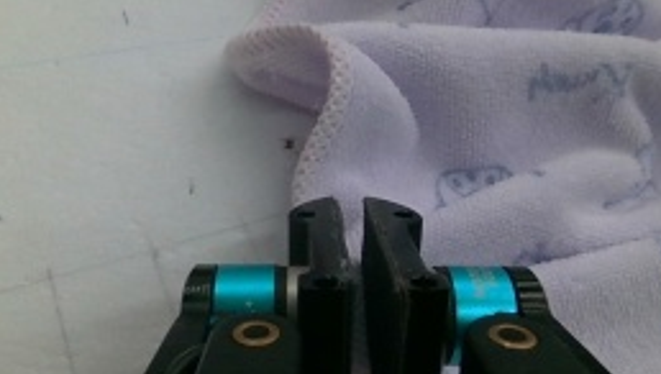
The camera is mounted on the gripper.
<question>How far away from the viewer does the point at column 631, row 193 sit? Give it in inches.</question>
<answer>6</answer>
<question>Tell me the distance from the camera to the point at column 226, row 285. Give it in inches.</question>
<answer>3</answer>
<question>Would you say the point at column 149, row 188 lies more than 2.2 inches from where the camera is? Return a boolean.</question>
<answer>true</answer>
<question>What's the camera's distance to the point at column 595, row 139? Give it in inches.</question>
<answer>6</answer>
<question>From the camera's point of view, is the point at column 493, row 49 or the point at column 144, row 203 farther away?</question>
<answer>point at column 493, row 49</answer>
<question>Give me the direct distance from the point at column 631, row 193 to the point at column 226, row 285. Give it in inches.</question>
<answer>5</answer>
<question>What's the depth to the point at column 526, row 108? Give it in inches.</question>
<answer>6</answer>
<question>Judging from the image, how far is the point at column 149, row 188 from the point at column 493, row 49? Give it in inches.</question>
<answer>3</answer>
